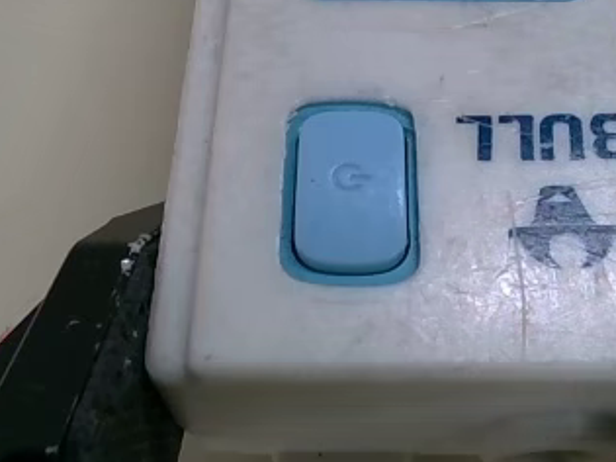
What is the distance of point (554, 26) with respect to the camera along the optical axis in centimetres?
8.3

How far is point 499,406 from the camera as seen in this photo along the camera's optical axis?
0.236ft

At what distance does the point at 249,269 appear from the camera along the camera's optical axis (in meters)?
0.07

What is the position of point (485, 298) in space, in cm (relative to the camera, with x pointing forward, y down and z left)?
(7.0, 0.6, -1.6)

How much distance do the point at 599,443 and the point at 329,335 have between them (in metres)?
0.03

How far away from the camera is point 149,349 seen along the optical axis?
7.2 cm

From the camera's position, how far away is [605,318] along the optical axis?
0.225ft

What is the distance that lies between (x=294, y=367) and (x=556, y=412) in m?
0.03

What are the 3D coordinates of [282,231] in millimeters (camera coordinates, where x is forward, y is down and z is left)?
(74, 0, 2)

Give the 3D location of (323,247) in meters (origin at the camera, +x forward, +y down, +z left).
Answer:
(0.072, 0.001, -0.002)

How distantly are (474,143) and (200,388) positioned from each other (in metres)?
0.04

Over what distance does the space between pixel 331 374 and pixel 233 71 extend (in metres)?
0.03

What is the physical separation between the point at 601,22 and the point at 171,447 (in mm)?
65

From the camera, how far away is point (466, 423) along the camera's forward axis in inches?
2.97

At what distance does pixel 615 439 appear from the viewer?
0.256 ft

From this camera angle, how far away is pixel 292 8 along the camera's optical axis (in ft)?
0.28

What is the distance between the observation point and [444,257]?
0.235 ft
